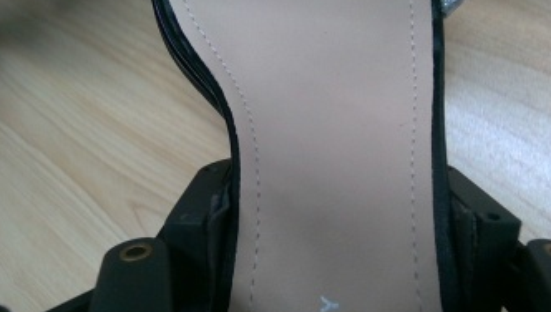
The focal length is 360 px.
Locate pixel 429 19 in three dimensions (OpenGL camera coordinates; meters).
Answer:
(0.034, 0.031, -0.079)

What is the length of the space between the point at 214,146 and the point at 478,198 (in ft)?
0.394

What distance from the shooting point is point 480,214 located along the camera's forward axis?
0.067 m

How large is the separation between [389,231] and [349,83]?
3.2 cm

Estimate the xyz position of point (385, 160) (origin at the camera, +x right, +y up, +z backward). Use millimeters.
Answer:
(23, -1, -73)

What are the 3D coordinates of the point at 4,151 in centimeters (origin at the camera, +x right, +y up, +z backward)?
(-16.1, 0.2, -22.1)

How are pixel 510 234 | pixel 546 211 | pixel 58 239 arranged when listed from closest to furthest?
pixel 510 234, pixel 546 211, pixel 58 239

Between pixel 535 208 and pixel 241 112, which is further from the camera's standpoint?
pixel 535 208

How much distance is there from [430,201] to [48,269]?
203 mm

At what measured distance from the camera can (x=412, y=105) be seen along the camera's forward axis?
0.248 feet

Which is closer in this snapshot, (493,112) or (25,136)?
(493,112)

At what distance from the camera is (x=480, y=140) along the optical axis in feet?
0.426

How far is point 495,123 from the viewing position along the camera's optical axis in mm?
129

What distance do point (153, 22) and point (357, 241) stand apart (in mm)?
171

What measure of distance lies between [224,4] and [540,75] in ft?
0.380

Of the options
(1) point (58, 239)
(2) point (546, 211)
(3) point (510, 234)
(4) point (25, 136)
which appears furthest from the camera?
(4) point (25, 136)

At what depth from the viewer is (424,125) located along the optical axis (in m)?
0.075

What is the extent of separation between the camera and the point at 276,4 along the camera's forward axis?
8.1cm

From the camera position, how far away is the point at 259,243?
0.073 metres

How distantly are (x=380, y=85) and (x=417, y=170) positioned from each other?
2.0cm

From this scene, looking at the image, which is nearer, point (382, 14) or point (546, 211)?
point (382, 14)

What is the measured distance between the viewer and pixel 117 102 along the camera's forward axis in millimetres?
195

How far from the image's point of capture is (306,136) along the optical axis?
7.6 centimetres
